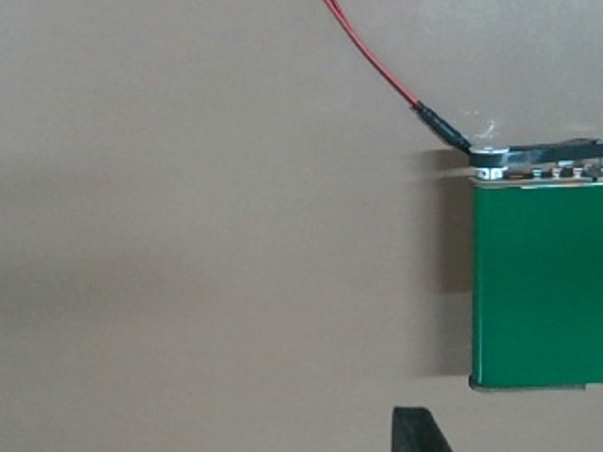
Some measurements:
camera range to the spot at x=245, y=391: 61.8 centimeters
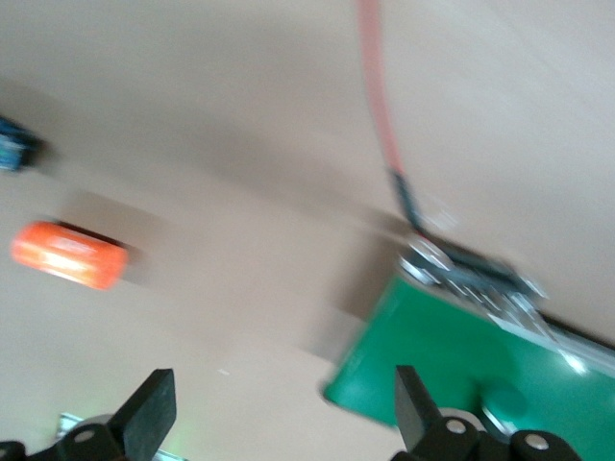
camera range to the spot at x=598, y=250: 31.6 centimeters
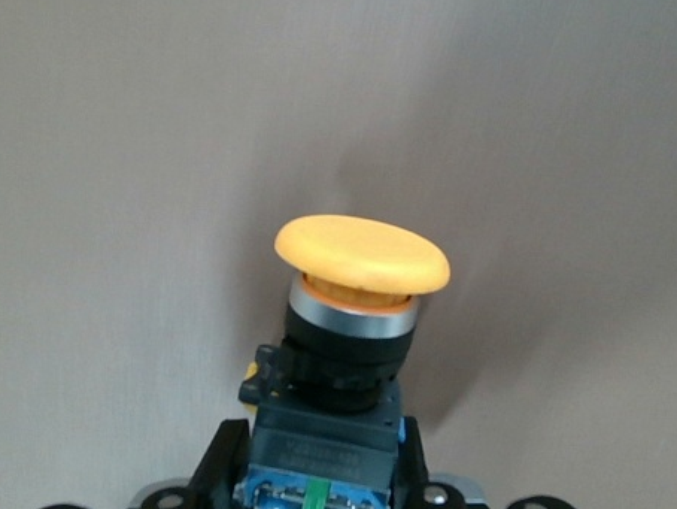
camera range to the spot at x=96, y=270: 16.7 centimeters
